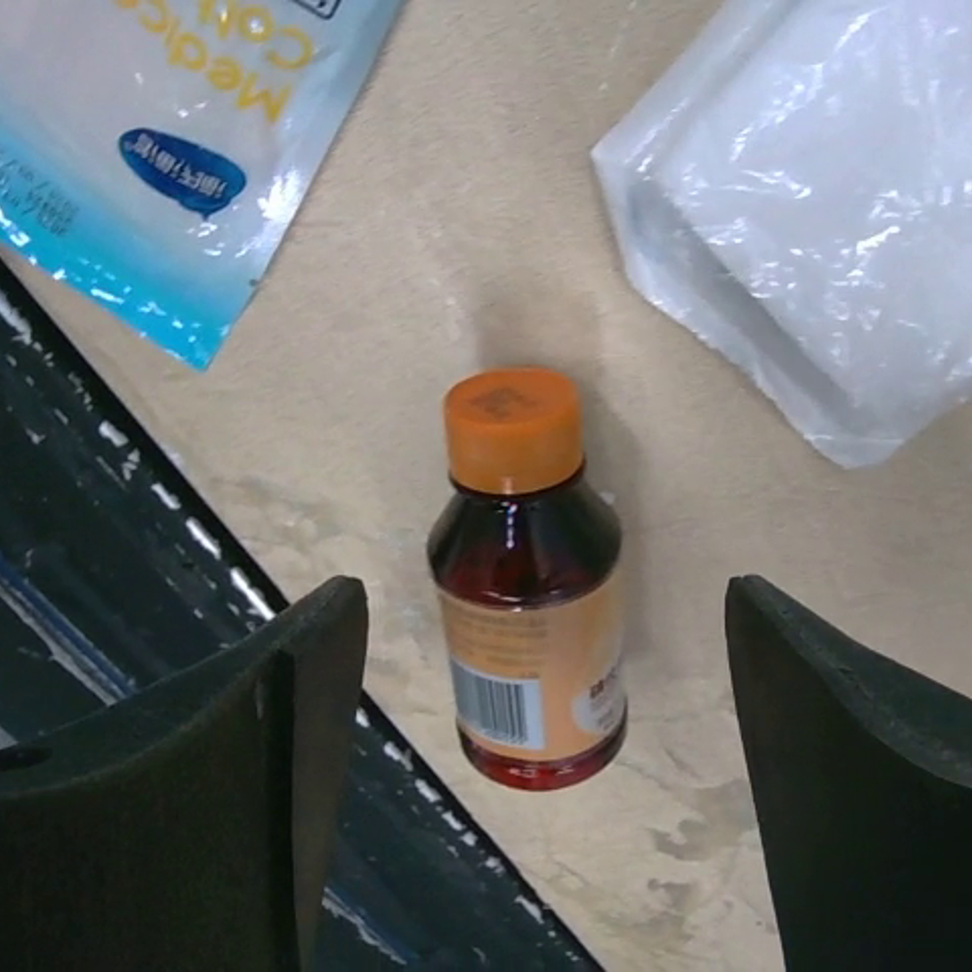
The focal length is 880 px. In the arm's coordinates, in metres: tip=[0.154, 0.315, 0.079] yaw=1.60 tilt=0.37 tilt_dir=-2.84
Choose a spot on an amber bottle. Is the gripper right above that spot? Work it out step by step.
Amber bottle: pixel (527, 588)
Spot straight below the gripper: (566, 479)
Error right in the picture ≈ -0.007 m
Error up in the picture ≈ -0.021 m
Picture right, in the arm's axes = (cos(yaw), sin(yaw)) = (cos(1.60), sin(1.60)) = (-0.029, 1.000)
Picture up, in the arm's axes = (-sin(yaw), cos(yaw)) = (-1.000, -0.029)
Move = error right × picture right + error up × picture up = -0.007 × (-0.029, 1.000) + (-0.021) × (-1.000, -0.029) = (0.021, -0.006) m
Goal = tip + move = (0.154, 0.315) + (0.021, -0.006) = (0.175, 0.309) m
Length of the move = √(0.021² + (-0.006)²) = 0.022 m
Lined up (within 0.02 m)? 0.022 ≥ 0.02, so no
